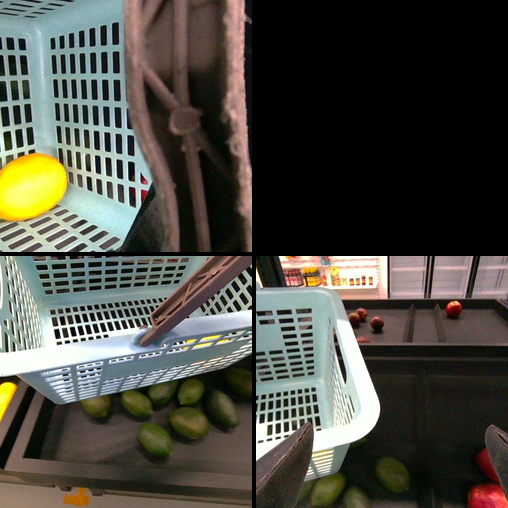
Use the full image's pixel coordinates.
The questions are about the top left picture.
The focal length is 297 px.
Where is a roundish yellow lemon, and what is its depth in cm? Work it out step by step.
Location: (26, 186)
Opposite edges: (12, 160), (39, 215)
Size in pixels = sqrt((39 - 12)^2 + (215 - 160)^2) = 61 px
Actual size ≈ 6.3 cm
Depth = focal length * actual size / size in pixels = 297 * 6.3 / 61 = 30.7 cm
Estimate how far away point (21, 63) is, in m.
0.32
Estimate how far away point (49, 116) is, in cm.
33.8
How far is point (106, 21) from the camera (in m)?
0.27
